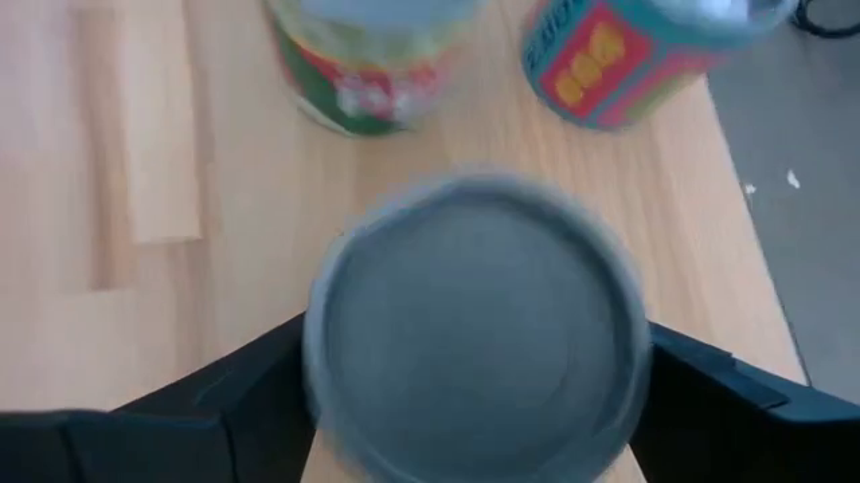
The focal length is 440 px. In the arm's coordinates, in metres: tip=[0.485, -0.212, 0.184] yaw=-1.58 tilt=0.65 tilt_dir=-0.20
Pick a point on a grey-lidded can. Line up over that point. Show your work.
Grey-lidded can: pixel (477, 329)
Going straight down, the gripper lands at: (469, 317)
Error right in the image ≈ -0.004 m
Error up in the image ≈ -0.005 m
Image right, in the arm's axes = (cos(yaw), sin(yaw)) = (cos(-1.58), sin(-1.58)) = (-0.009, -1.000)
Image up, in the arm's axes = (-sin(yaw), cos(yaw)) = (1.000, -0.009)
Move = error right × image right + error up × image up = -0.004 × (-0.009, -1.000) + (-0.005) × (1.000, -0.009) = (-0.005, 0.004) m
Goal = tip + move = (0.485, -0.212) + (-0.005, 0.004) = (0.480, -0.208) m
Distance to move = √((-0.005)² + 0.004²) = 0.006 m
Lined up before the move (within 0.02 m)? 0.006 < 0.02, so yes
